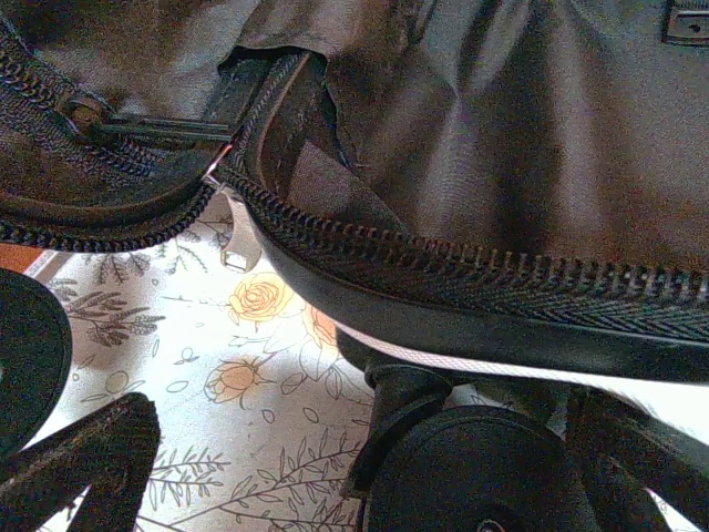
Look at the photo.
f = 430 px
Where is the luggage located at x=465, y=277 relative to my fingertips, in my own frame? A rough figure will do. Use a full sentence. The gripper-frame move from the fingertips to the luggage located at x=465, y=277 is 0.02 m right, 0.04 m up and 0.01 m back.
Estimate how far from the lens the black wheel located at x=476, y=471 is. A rough figure will do. Use a full sentence. From the look of it, the black wheel located at x=476, y=471 is 0.09 m from the camera.
